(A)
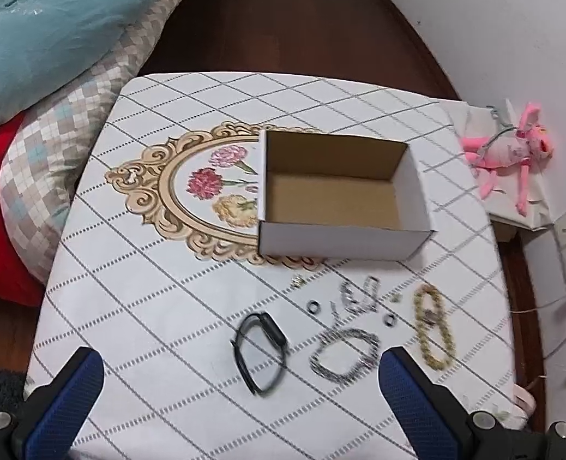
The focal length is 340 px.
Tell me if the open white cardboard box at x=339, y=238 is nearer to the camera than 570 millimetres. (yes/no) yes
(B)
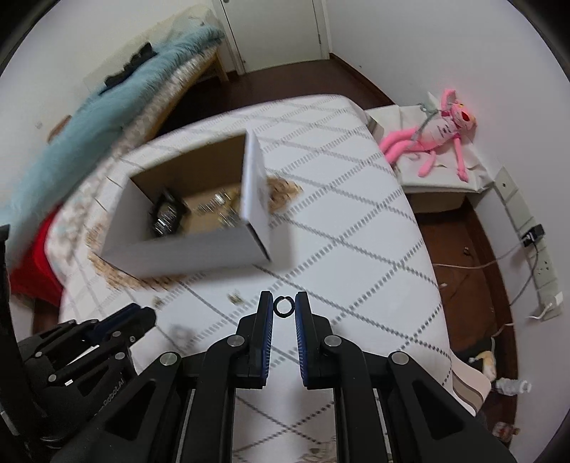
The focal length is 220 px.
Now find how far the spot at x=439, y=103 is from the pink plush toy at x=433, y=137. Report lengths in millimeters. Around 174 millimetres, point to point.
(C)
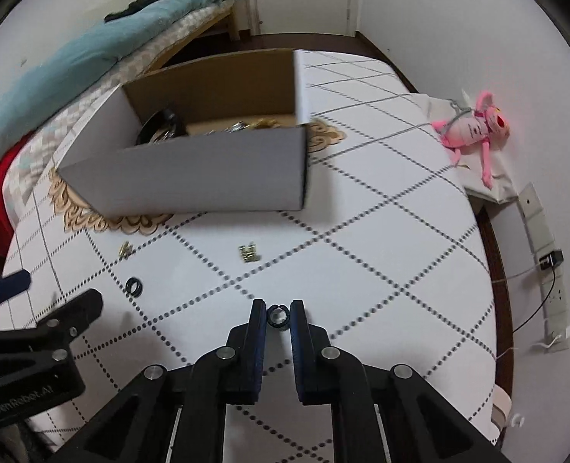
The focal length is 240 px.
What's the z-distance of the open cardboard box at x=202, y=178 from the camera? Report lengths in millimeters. Its depth is about 128 millimetres.
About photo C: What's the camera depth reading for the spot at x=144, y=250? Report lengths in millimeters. Estimated at 150 millimetres.
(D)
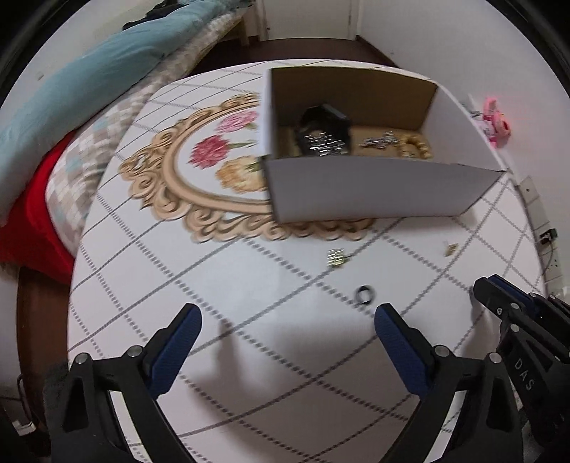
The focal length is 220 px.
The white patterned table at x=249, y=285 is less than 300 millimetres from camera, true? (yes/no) yes
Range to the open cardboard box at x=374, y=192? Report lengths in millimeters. Maybe 127 millimetres.
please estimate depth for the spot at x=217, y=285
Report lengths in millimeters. Somewhere near 148 millimetres.
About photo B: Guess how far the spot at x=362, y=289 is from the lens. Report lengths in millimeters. About 178 millimetres from the camera.
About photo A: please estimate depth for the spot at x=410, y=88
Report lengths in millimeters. Somewhere near 1305 millimetres.
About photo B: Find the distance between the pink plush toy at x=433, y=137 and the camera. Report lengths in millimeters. 517 millimetres or so.
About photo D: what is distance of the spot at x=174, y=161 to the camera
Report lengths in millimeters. Depth: 199 millimetres.
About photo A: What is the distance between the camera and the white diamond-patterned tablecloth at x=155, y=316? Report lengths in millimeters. Estimated at 311 millimetres.
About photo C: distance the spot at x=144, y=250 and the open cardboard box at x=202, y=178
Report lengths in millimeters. 73 millimetres
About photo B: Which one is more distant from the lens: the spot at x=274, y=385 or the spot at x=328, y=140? The spot at x=328, y=140 is farther.
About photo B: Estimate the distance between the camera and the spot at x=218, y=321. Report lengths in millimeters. Looks like 188 millimetres.
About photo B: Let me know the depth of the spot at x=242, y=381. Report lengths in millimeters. That's 61 millimetres.
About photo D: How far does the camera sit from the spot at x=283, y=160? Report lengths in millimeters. Looks like 100 millimetres.
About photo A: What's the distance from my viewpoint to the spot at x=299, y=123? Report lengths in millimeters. Its depth is about 463 millimetres.
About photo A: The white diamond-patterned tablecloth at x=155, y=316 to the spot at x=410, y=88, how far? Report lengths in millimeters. Around 1408 millimetres.
